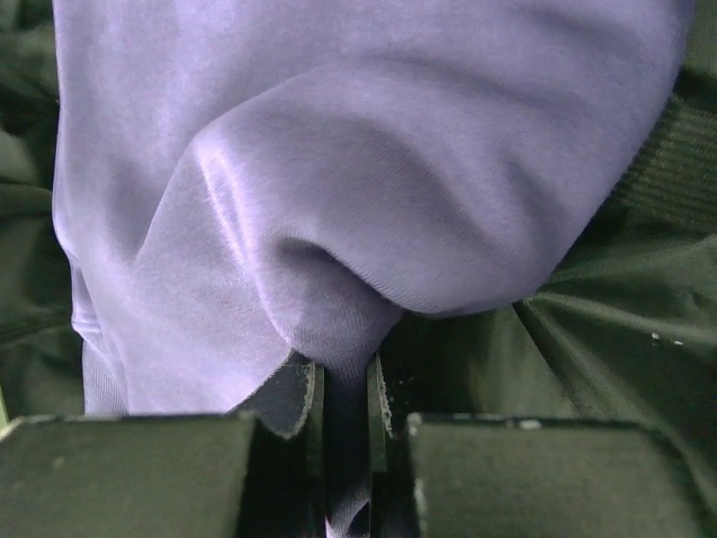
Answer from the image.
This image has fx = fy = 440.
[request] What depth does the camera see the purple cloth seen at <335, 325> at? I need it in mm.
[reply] ~112 millimeters
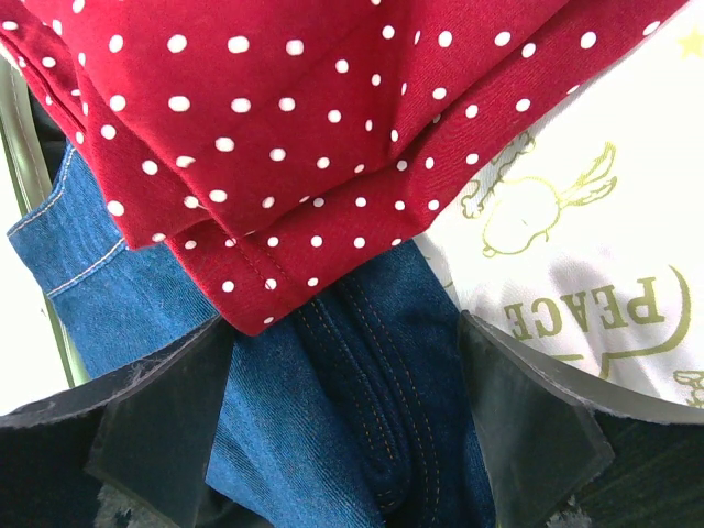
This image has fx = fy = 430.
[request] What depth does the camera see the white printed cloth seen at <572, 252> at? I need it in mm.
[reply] ~122 millimeters
